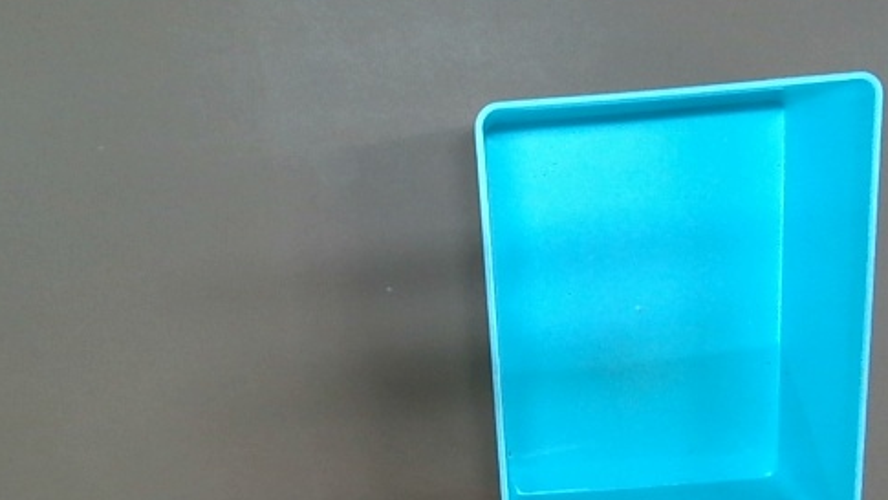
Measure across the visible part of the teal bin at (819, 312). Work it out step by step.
Actual size ≈ 25.7 cm
Edge pixels: (491, 341), (871, 314)
Apparent size = √((871 − 491)² + (341 − 314)²) = 381 px
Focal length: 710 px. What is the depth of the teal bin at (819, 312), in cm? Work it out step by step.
Depth = focal length × actual size / apparent size = 710 × 25.7 / 381 = 47.9 cm
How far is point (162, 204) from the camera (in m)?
0.534
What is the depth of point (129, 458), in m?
0.578
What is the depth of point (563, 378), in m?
0.557
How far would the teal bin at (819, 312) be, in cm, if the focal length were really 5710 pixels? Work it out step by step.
Depth = focal length × actual size / apparent size = 5710 × 25.7 / 381 = 385.2 cm
